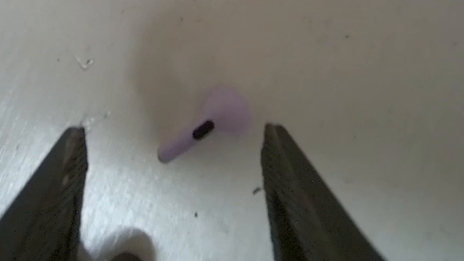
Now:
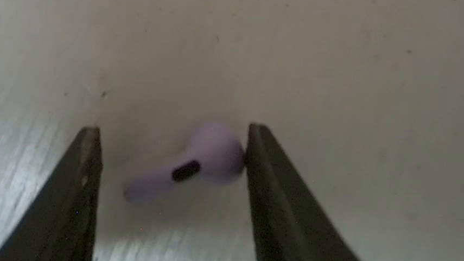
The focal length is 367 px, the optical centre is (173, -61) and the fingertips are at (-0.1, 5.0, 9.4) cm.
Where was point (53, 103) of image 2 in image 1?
[48, 67]
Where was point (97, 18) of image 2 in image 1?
[85, 0]
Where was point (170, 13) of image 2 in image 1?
out of view
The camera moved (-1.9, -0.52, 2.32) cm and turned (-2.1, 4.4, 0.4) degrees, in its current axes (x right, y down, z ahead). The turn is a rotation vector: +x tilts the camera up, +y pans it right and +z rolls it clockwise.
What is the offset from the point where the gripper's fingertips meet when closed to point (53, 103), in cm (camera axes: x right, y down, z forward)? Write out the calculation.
Match in image 1: (48, 67)
Lens distortion: small
Corrected for the turn = (48, 67) rotated by (2.1, -4.4, -0.4) degrees = (18, 57)
Shift in y = 57 - 103 = -46 px
Pixels from centre = 57 - (-61) = 118 px
Depth = (focal length × move down - pixels from centre × move ahead) / shift = (367 × (-0.52) - 118 × 2.32) / (-46) = (-190.84 - 273.76) / (-46) = -464.6 / (-46) = 10.1 cm
Right of the camera ≈ -3.3 cm
Down from the camera ≈ 4.2 cm
From the fingertips = (right, down, depth) - fingertips = (-3.3, 4.2, 10.1) - (-0.1, 5.0, 9.4) = (-3.2, -0.8, 0.7) cm
Between the fingers? maybe
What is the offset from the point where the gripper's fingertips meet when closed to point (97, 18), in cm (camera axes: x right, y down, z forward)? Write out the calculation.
Match in image 1: (85, 0)
Lens distortion: small
Corrected for the turn = (85, 0) rotated by (2.1, -4.4, -0.4) degrees = (56, -12)
Shift in x = 56 - 97 = -41 px
Pixels from centre = 56 - 173 = -117 px
Depth = (focal length × move right - pixels from centre × move ahead) / shift = (367 × (-1.9) - (-117) × 2.32) / (-41) = (-697.3 - (-271.44)) / (-41) = -425.86 / (-41) = 10.4 cm
Right of the camera = (x - centre x) × depth / focal length = (97 - 173) × 10.4 / 367 = -2.2 cm
Down from the camera = (y - centre y) × depth / focal length = (18 - (-61)) × 10.4 / 367 = 2.2 cm
From the fingertips = (right, down, depth) - fingertips = (-2.2, 2.2, 10.4) - (-0.1, 5.0, 9.4) = (-2.1, -2.8, 1.0) cm
Between the fingers? no
